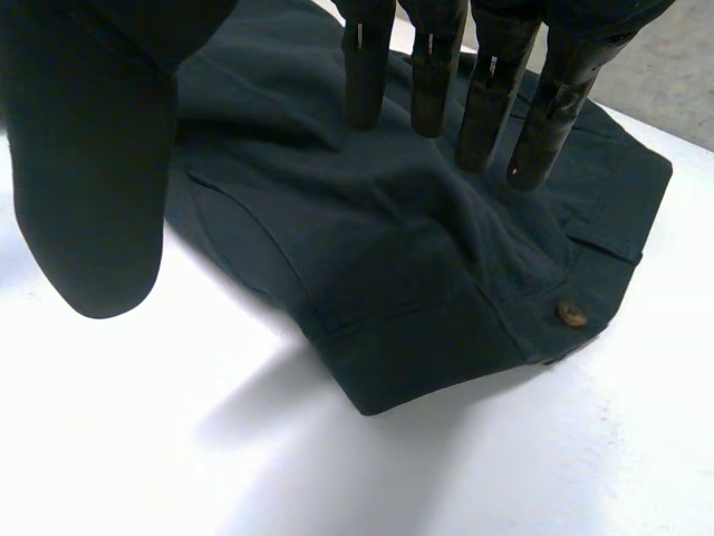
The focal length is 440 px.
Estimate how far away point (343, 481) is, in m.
0.175
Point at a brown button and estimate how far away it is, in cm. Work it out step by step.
Pixel: (571, 313)
Endpoints: (559, 302), (583, 326)
Size in the image = √((583 - 559)² + (326 - 302)²) = 34 px
Actual size ≈ 1.9 cm
Distance = focal length × actual size / size in the image = 440 × 1.9 / 34 = 24.6 cm
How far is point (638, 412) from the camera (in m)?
0.220
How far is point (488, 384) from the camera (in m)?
0.214
